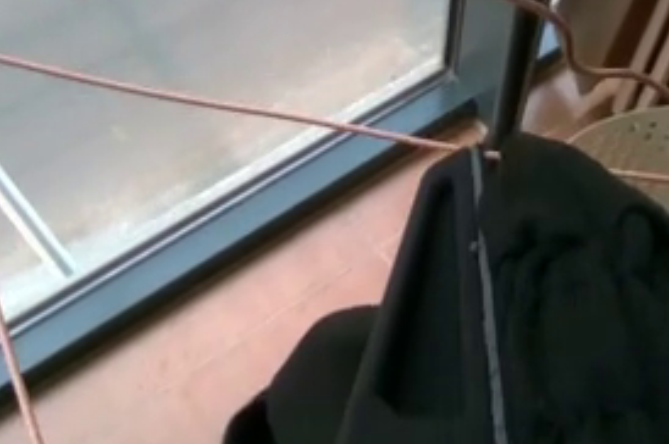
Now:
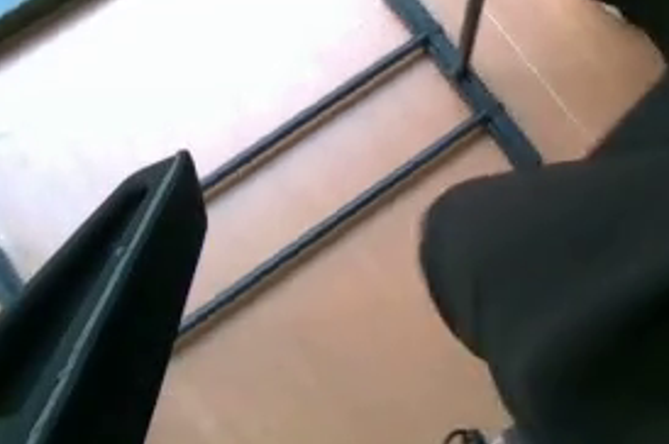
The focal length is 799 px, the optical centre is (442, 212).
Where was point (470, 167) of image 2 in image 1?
out of view
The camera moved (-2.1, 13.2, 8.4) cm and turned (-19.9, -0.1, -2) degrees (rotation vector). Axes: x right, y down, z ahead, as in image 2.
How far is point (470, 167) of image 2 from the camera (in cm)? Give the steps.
Match in image 1: out of view, so can't triangulate
Depth ≈ 169.0 cm
